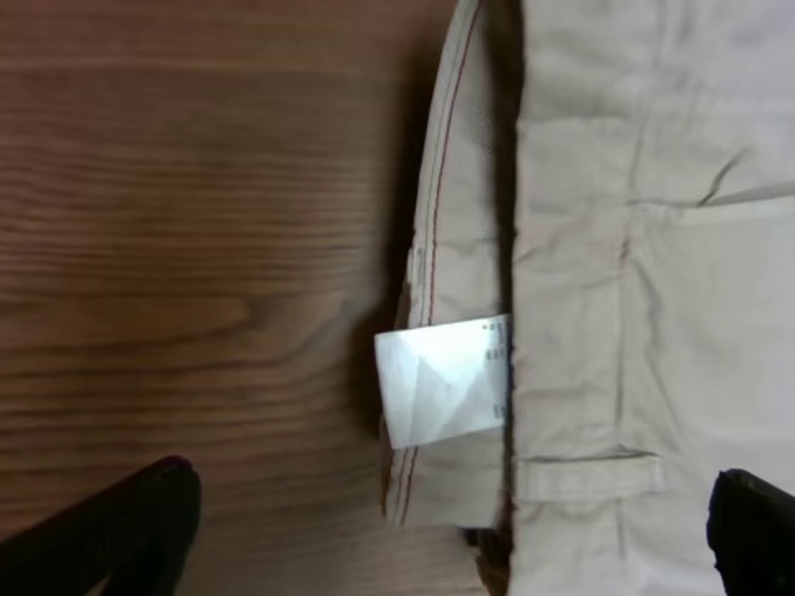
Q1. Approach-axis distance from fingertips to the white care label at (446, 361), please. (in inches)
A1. That'd be 3.0 inches.

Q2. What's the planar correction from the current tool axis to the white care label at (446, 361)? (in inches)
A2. Shift 0.1 inches to the left and 0.8 inches down.

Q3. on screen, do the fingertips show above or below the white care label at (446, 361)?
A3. The fingertips appear below the white care label at (446, 361) in the photo.

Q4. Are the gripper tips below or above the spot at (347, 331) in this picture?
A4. The gripper tips appear below the spot at (347, 331) in the picture.

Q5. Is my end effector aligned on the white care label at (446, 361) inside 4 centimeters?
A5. Yes.

